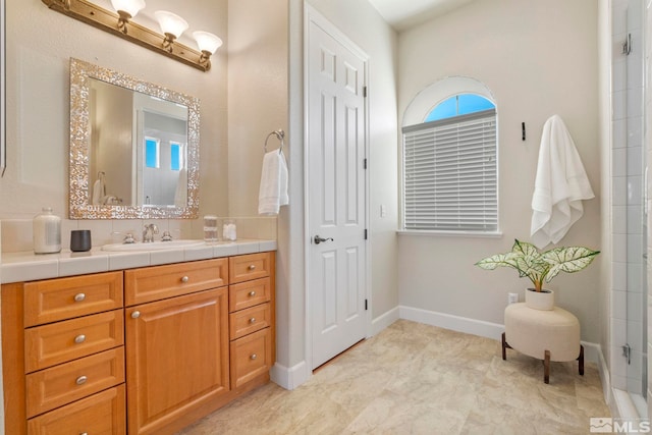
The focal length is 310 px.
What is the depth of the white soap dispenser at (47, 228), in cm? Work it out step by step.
Endpoints: (45, 207), (45, 254)
Actual size: about 21.0 cm
Apparent size = 254 - 207 = 47 px
Distance from the camera = focal length * actual size / apparent size = 310 * 21.0 / 47 = 138.5 cm
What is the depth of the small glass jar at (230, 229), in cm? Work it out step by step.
Endpoints: (229, 218), (229, 241)
Actual size: about 15.1 cm
Apparent size = 241 - 218 = 23 px
Distance from the camera = focal length * actual size / apparent size = 310 * 15.1 / 23 = 203.5 cm
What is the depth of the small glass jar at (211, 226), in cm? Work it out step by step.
Endpoints: (210, 215), (210, 241)
Actual size: about 17.0 cm
Apparent size = 241 - 215 = 26 px
Distance from the camera = focal length * actual size / apparent size = 310 * 17.0 / 26 = 202.7 cm
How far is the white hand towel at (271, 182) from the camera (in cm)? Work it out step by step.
Endpoints: (275, 149), (273, 214)
Actual size: about 39.7 cm
Apparent size = sqrt((275 - 273)^2 + (214 - 149)^2) = 65 px
Distance from the camera = focal length * actual size / apparent size = 310 * 39.7 / 65 = 189.3 cm
